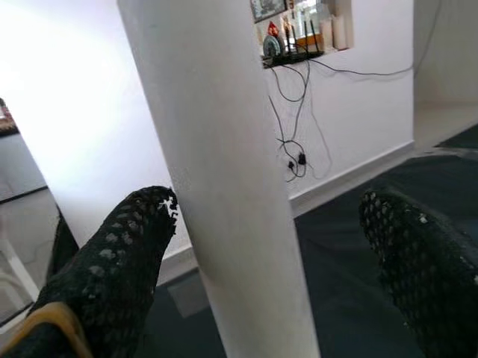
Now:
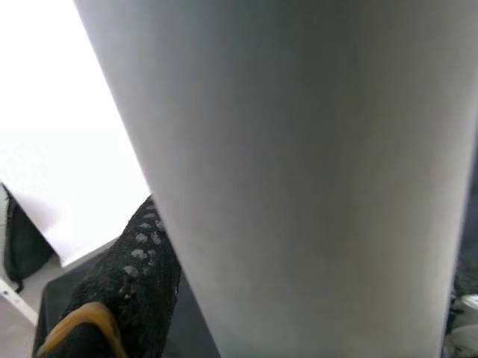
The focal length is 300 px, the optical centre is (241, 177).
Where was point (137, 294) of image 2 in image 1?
on the gripper
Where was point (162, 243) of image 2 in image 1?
on the gripper
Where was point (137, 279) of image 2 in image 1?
on the gripper
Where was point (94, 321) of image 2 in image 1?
on the gripper
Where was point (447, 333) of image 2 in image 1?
out of view
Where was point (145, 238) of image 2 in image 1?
on the gripper
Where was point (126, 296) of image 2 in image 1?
on the gripper
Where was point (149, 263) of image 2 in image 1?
on the gripper
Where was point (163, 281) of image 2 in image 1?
on the gripper
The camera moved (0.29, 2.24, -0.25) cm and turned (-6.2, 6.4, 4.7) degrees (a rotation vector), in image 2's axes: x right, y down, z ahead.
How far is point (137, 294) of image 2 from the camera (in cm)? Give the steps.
Same point in image 1: it moves with the camera, so can't triangulate
Estimated depth: about 5.8 cm
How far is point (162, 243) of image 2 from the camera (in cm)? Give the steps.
Same point in image 1: it moves with the camera, so can't triangulate
Estimated depth: about 6.8 cm
